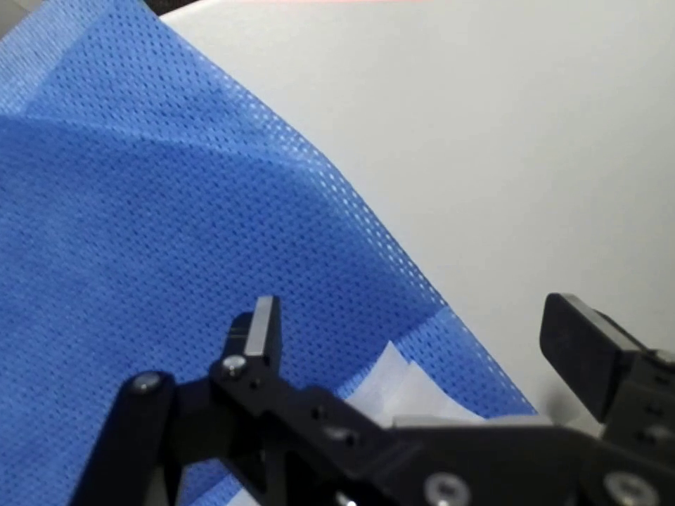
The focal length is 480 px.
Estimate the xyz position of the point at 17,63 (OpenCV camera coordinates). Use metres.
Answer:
(-0.137, -0.081, 0.200)

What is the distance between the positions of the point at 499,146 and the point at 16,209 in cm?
20.3

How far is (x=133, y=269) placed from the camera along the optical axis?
20.3 cm

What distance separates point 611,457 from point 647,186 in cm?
14.9

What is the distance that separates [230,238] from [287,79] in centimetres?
6.9

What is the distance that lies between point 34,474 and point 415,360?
0.18 meters

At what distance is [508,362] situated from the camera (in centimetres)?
20.2

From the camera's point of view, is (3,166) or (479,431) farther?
(3,166)

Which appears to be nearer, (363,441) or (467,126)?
(363,441)

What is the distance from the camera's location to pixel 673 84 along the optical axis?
0.615 ft

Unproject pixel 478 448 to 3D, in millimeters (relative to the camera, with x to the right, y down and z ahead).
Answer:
(24, 34, 85)

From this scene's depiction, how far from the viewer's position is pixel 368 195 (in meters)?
0.20

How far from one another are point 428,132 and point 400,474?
5.80 inches

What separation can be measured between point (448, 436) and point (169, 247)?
0.15 m

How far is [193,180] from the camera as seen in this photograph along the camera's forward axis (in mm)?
198

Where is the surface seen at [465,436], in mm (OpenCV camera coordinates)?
(23, 33, 88)

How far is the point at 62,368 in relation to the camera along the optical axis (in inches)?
8.19

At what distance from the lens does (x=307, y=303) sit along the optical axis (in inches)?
7.98

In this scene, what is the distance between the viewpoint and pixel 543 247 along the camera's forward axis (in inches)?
7.70

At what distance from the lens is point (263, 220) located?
199 millimetres

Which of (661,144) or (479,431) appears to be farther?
(661,144)
